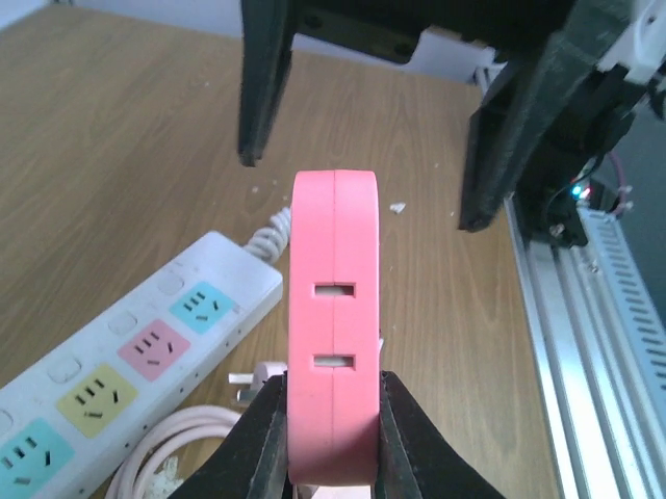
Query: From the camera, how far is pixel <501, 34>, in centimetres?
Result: 14.5 cm
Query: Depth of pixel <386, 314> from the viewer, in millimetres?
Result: 342 mm
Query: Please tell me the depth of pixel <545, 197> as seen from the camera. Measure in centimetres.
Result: 45.4 cm
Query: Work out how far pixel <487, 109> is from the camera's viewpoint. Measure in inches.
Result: 6.4 in
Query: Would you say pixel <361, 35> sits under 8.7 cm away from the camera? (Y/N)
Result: N
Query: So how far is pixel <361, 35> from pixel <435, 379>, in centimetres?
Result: 24.4 cm
